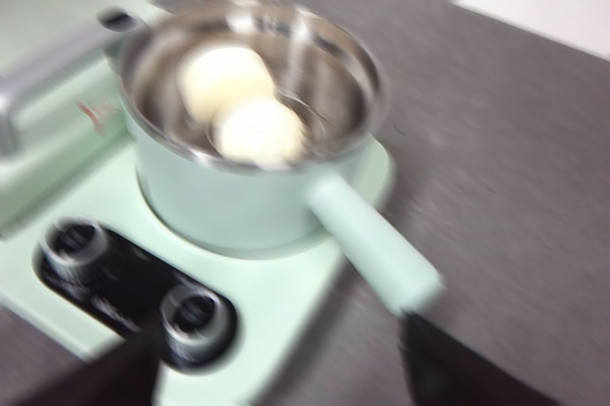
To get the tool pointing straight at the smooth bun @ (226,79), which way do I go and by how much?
left: 0.038 m, up: 0.045 m
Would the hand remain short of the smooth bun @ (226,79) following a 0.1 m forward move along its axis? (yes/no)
yes
